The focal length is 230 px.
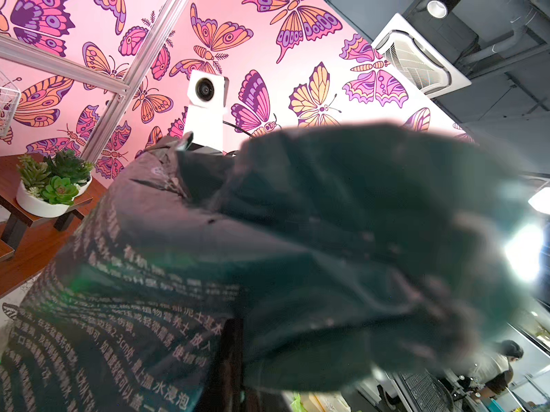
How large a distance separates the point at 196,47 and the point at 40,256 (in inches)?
26.83

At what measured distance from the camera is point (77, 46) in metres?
0.48

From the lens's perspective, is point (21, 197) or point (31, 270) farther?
point (31, 270)

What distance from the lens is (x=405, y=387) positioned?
0.08 metres

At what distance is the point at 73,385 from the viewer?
0.06 meters

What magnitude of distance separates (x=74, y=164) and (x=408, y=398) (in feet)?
1.78

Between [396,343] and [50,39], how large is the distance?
729 mm

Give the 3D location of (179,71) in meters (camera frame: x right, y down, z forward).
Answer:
(-0.294, -0.388, 0.670)

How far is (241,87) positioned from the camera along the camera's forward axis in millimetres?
674

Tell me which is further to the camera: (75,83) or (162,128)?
(162,128)

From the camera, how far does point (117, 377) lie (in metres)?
0.08

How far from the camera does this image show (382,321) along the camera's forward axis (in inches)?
3.29

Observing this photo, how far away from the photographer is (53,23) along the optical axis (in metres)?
0.42

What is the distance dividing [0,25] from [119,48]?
0.26m

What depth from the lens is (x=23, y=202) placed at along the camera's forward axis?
329 mm

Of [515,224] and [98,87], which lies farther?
[98,87]

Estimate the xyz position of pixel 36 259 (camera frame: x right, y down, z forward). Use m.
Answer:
(-0.590, 0.125, 0.499)

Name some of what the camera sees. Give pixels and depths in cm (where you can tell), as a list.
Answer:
- bag (155,284)
- succulent pot (52,193): 34.3 cm
